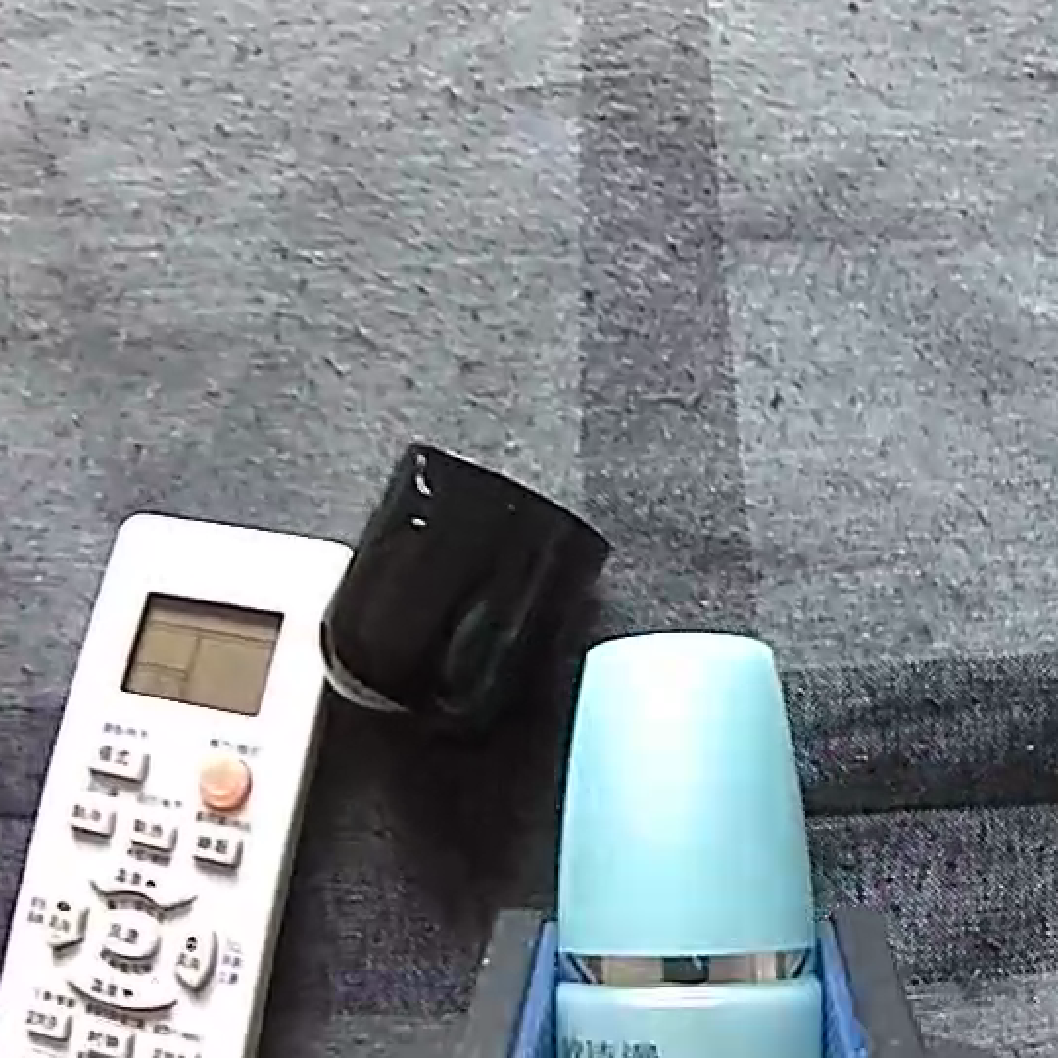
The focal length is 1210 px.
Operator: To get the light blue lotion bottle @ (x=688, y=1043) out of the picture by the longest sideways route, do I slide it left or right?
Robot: left
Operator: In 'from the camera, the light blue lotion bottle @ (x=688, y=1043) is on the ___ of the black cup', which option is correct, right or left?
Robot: right
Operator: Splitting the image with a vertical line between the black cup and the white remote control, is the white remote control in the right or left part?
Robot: left
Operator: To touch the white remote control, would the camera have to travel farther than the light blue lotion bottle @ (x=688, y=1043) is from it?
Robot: yes
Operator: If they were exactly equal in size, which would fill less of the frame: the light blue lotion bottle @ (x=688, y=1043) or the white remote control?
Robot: the white remote control
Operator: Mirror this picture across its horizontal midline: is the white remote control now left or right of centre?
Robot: left
